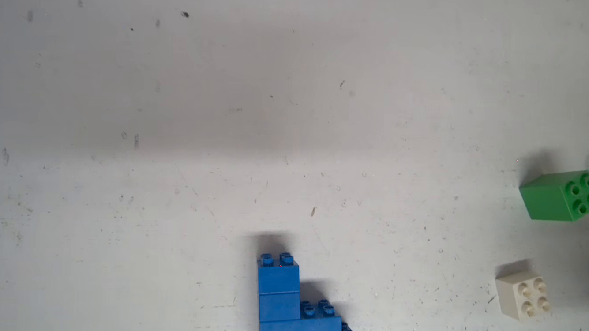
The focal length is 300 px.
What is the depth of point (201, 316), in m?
0.25
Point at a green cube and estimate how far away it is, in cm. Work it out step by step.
Pixel: (560, 197)
Edge pixels: (559, 173), (563, 220)
Span in the image = √((563 − 559)² + (220 − 173)²) = 47 px
Actual span ≈ 3.9 cm
Depth = focal length × actual span / span in the image = 300 × 3.9 / 47 = 24.9 cm
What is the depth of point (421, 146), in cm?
27.7
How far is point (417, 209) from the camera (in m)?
0.28
